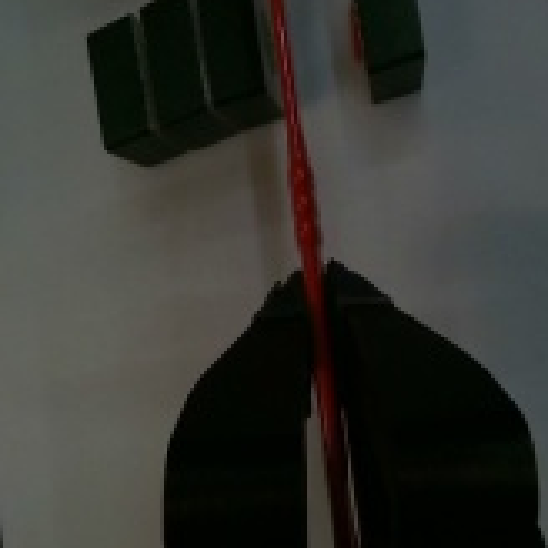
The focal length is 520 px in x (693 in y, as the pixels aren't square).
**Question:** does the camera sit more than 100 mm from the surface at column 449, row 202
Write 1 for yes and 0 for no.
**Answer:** 1

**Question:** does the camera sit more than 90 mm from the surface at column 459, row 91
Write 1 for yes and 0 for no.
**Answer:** 1

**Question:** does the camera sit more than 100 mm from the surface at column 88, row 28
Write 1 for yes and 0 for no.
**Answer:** 1

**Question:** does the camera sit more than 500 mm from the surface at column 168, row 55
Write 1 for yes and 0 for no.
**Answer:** 0

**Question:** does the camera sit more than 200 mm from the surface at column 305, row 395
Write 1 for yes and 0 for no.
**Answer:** 0

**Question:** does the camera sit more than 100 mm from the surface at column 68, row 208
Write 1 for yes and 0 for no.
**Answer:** 1

